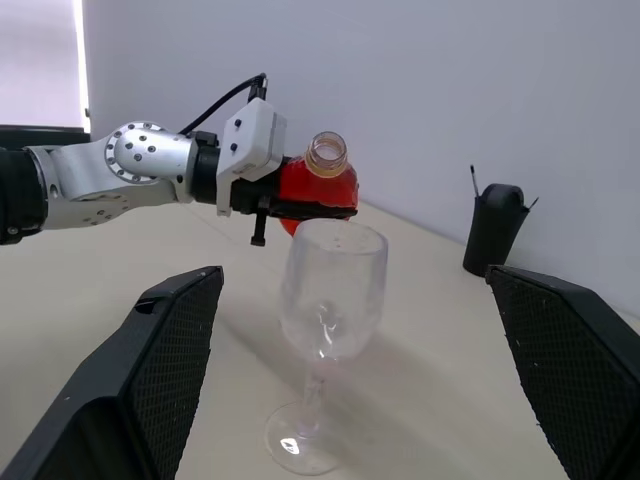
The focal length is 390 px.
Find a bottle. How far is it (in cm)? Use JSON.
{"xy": [321, 175], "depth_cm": 29.8}
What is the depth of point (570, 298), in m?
0.07
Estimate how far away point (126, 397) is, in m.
0.06
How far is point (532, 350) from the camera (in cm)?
8.3
